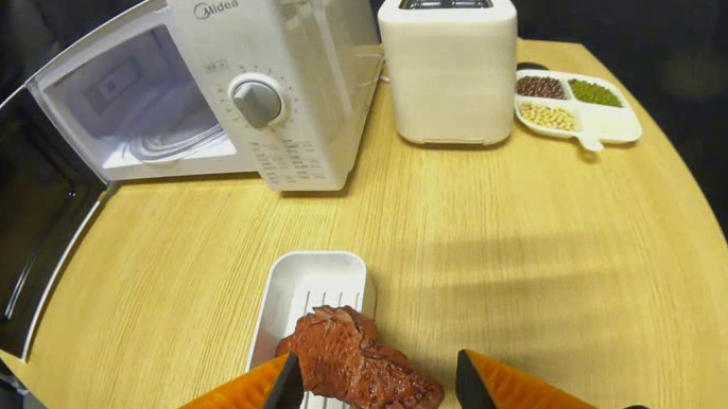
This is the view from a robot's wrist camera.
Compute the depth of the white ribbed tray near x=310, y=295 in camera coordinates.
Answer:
0.255 m.
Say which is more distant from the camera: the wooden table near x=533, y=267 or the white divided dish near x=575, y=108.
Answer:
The white divided dish.
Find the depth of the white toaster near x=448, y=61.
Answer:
0.269 m.
